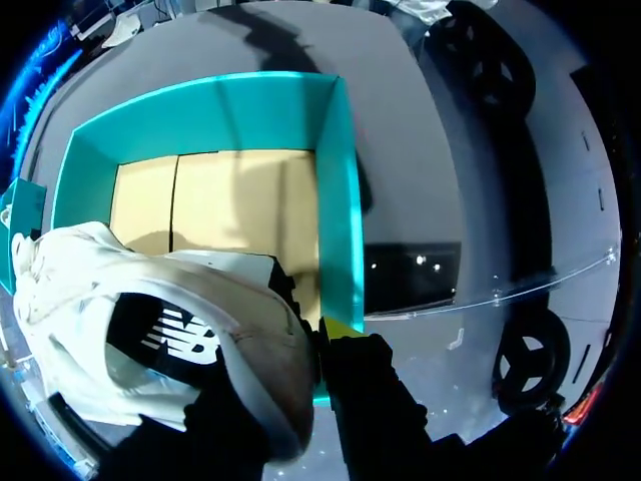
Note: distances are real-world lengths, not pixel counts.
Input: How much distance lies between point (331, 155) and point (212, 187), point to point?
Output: The actual distance between point (331, 155) and point (212, 187) is close to 173 mm.
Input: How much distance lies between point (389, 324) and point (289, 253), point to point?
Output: The actual distance between point (389, 324) and point (289, 253) is close to 190 mm.
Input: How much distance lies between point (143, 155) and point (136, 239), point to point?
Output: The actual distance between point (143, 155) and point (136, 239) is close to 135 mm.
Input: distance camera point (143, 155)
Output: The range from the camera to point (143, 155) is 239 mm.
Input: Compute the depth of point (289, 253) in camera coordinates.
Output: Point (289, 253) sits 281 mm from the camera.
